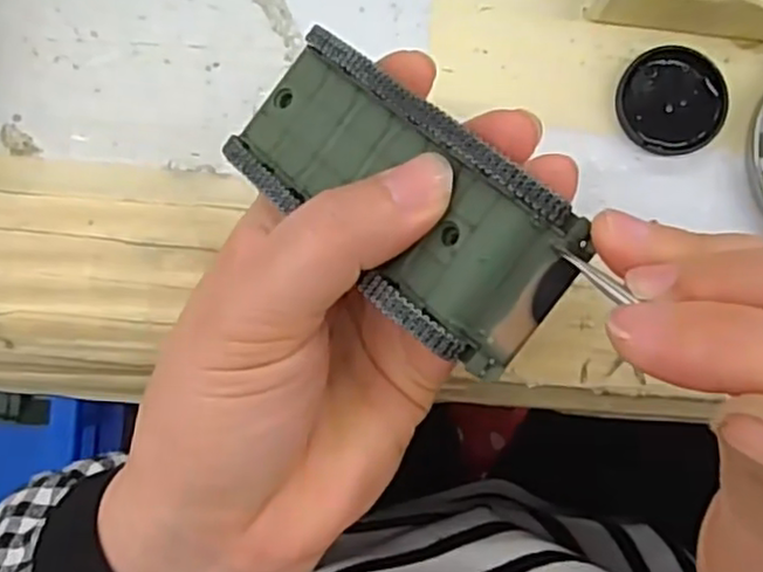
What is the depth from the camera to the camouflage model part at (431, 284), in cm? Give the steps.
Opposite edges: (263, 102), (548, 315)
Physical size across the view ≈ 8.6 cm
Apparent size = √((548 − 263)² + (315 − 102)²) = 356 px
Focal length ≈ 750 px
Distance from the camera = focal length × physical size ÷ apparent size = 750 × 8.6 ÷ 356 = 18.1 cm
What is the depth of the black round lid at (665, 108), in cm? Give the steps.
Opposite edges: (614, 101), (728, 101)
Physical size across the view ≈ 3.8 cm
Apparent size = 728 − 614 = 114 px
Distance from the camera = focal length × physical size ÷ apparent size = 750 × 3.8 ÷ 114 = 25.0 cm
